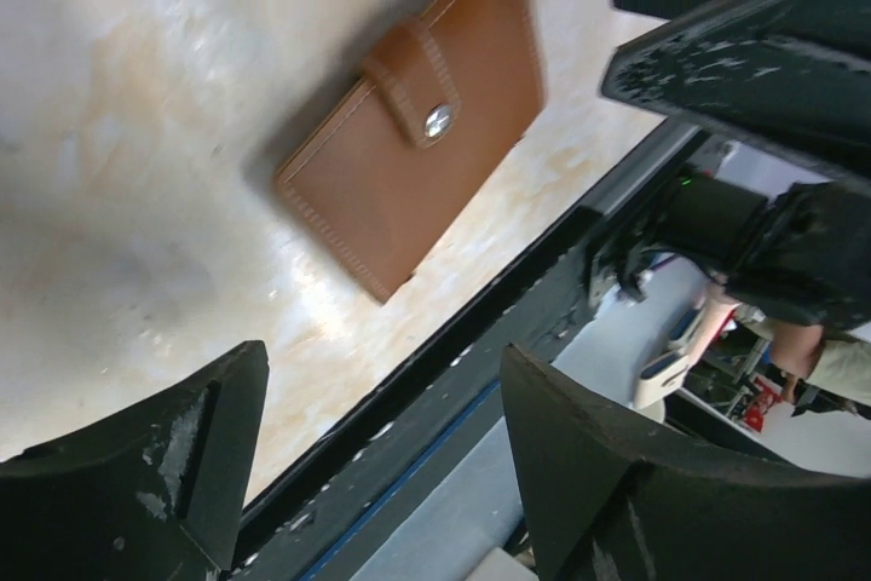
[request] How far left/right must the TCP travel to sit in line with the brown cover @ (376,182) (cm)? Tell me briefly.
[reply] About 0.1 centimetres to the left.
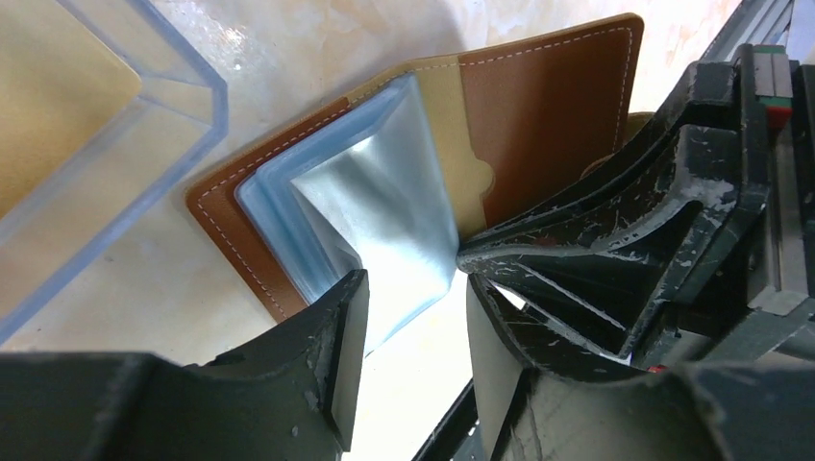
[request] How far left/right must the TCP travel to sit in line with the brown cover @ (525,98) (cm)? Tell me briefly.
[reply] About 3.9 centimetres to the right.
